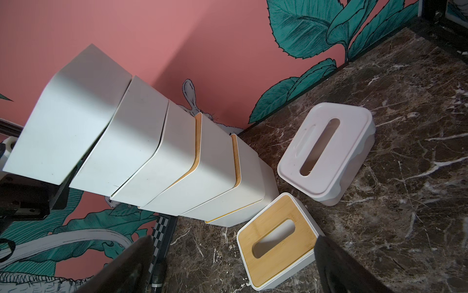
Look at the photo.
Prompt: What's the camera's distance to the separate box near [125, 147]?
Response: 0.208 m.

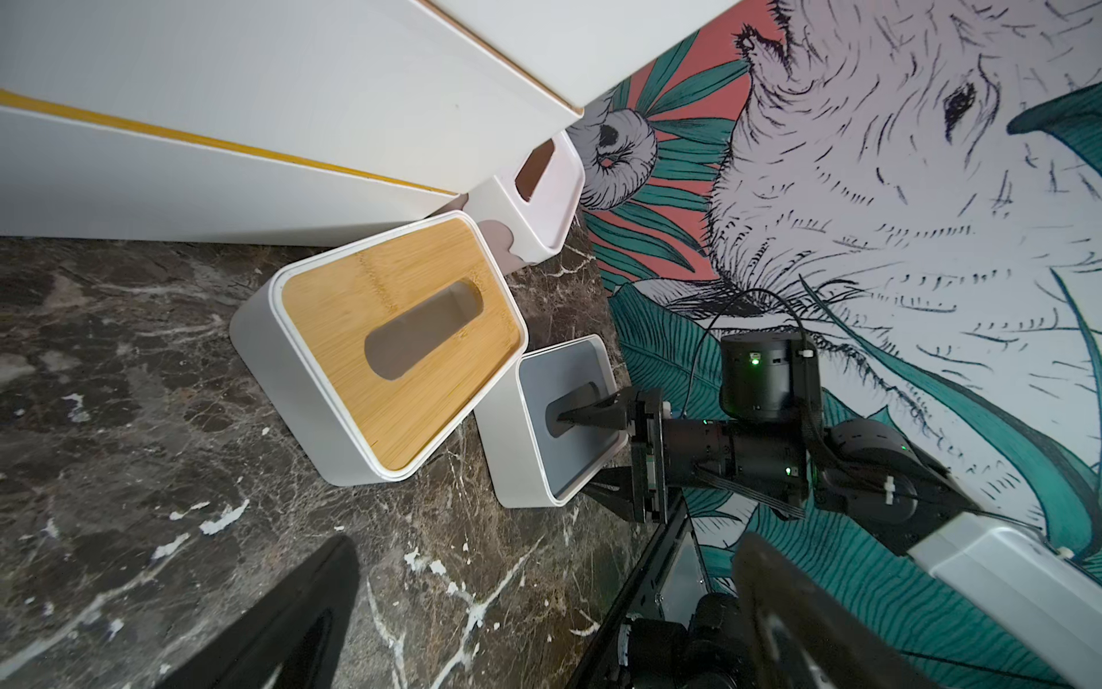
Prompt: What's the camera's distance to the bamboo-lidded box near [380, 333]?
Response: 0.229 m.

